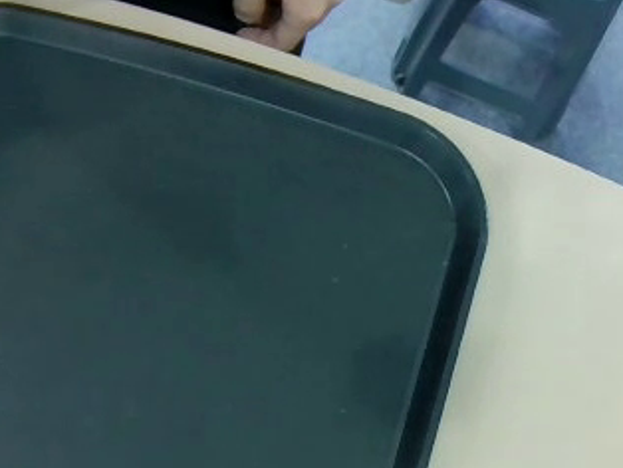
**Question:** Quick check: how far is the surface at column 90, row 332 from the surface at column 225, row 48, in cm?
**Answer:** Best guess: 16.7 cm.

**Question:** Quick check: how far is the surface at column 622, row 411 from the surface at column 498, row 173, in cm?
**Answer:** Best guess: 14.6 cm.

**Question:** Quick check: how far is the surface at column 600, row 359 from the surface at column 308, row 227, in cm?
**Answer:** Best guess: 16.9 cm.

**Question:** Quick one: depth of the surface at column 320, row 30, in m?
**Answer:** Roughly 1.380 m from the viewpoint.

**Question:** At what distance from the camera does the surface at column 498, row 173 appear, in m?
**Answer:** 0.381 m, roughly.

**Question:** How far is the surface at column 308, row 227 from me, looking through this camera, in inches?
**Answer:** Roughly 14.2 in from the viewpoint.

